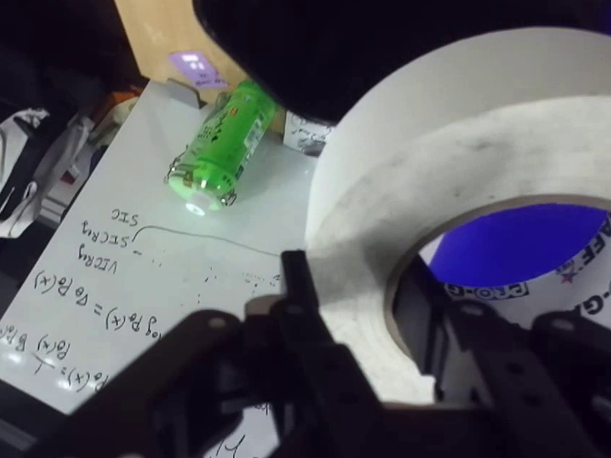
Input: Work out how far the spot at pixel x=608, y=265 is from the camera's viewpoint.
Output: 184 mm
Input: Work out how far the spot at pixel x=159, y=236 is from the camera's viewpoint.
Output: 766 mm
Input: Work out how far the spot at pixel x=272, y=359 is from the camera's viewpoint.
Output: 119 mm
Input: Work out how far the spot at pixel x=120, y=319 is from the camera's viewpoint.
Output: 726 mm
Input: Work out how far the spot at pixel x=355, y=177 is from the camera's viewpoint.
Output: 136 mm
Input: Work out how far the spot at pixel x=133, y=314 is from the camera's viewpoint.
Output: 730 mm
